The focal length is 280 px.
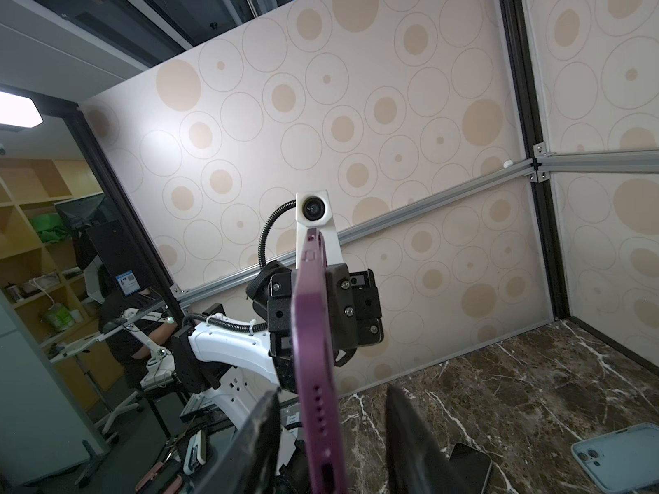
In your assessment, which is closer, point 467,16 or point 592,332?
point 467,16

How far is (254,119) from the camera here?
2.230ft

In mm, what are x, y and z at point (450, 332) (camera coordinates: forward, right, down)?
(837, 369, 243)

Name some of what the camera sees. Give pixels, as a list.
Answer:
- phone (316,364)

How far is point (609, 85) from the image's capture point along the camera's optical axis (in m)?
0.494

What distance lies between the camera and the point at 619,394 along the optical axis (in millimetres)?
546

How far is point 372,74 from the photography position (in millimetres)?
658

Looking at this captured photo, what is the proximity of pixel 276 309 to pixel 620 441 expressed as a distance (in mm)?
656

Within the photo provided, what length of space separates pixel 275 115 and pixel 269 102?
0.100 feet

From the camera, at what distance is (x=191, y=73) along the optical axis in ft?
2.141

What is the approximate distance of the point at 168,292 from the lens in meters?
0.761

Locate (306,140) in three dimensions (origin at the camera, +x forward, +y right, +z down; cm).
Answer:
(69.4, -5.7, -25.0)

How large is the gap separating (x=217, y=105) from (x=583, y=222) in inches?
36.06

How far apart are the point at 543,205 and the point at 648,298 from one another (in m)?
0.276

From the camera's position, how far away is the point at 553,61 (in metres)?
0.581

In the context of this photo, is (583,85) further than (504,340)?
No

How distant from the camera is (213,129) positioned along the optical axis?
26.97 inches

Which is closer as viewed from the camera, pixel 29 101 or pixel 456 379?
pixel 29 101
